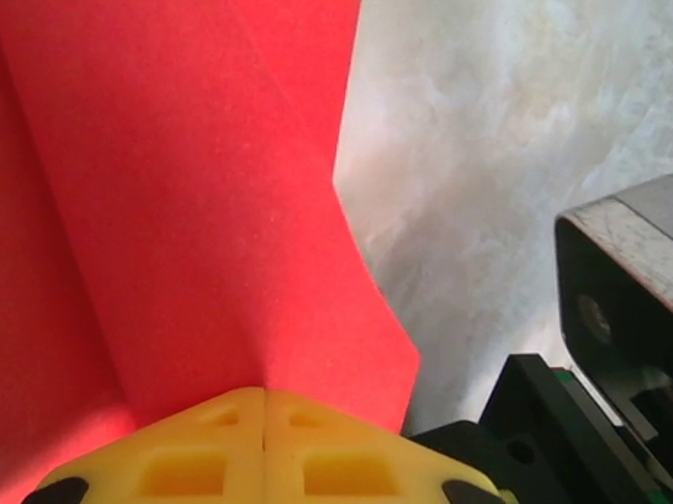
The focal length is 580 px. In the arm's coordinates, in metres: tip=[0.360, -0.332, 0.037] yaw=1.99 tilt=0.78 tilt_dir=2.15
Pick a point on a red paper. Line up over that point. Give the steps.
Red paper: at (226, 276)
Where the gripper would land: (193, 367)
Gap right in the image ~ -0.006 m, ignoring height (the point only appears right of the landing spot because of the viewpoint)
Gap up in the image ~ 0.027 m
Image right, in the arm's axes = (cos(yaw), sin(yaw)) = (cos(1.99), sin(1.99)) = (-0.407, 0.913)
Image up, in the arm's axes = (-sin(yaw), cos(yaw)) = (-0.913, -0.407)
Move = gap right * image right + gap up * image up = -0.006 * (-0.407, 0.913) + 0.027 * (-0.913, -0.407) = (-0.022, -0.016) m
Target = tip + move = (0.360, -0.332) + (-0.022, -0.016) = (0.338, -0.348) m
Length of the move = sqrt((-0.022)**2 + (-0.016)**2) = 0.027 m
Already lined up (within 0.02 m)? 0.027 >= 0.02, so no
